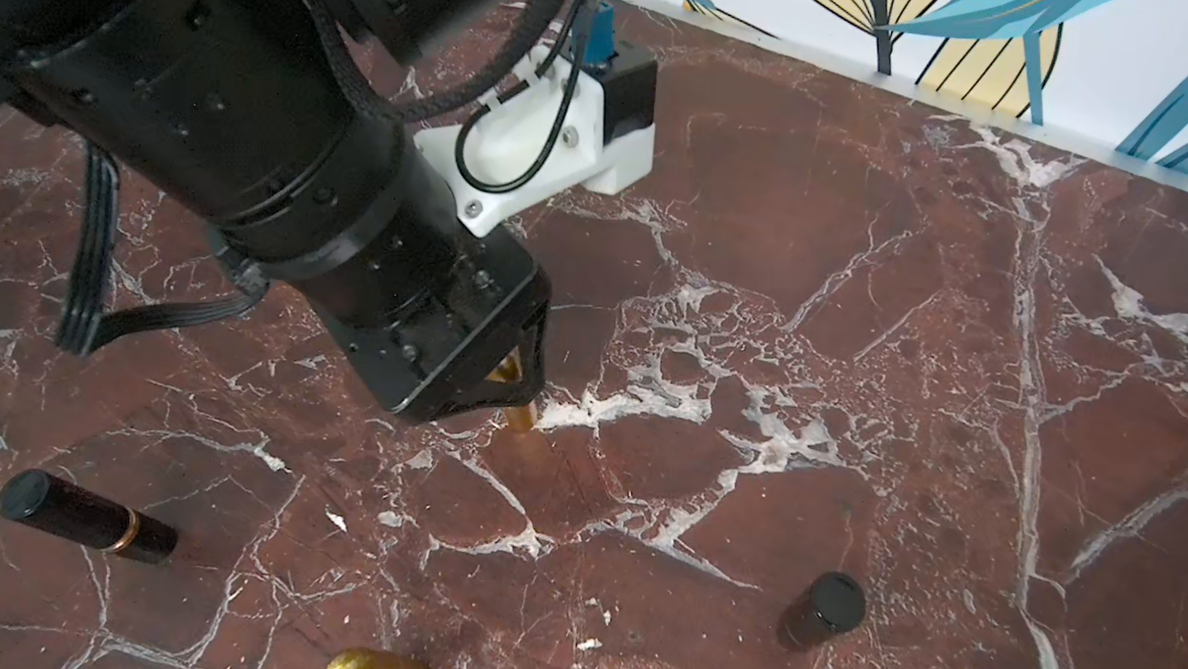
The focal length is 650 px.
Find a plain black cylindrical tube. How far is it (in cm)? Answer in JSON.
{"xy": [47, 503], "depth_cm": 26.2}
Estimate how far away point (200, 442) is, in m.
0.355
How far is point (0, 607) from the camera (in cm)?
32.0
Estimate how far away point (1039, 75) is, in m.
0.439
